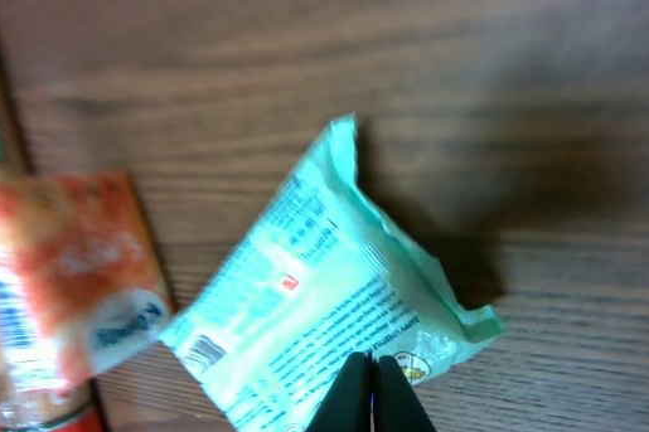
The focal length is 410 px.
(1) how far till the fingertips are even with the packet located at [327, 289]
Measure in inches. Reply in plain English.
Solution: The gripper's remaining advance to be level with the packet located at [327, 289] is 1.3 inches.
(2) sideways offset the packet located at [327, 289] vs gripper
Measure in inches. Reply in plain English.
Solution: The sideways correction needed to align the end effector with the packet located at [327, 289] is 0.6 inches left.
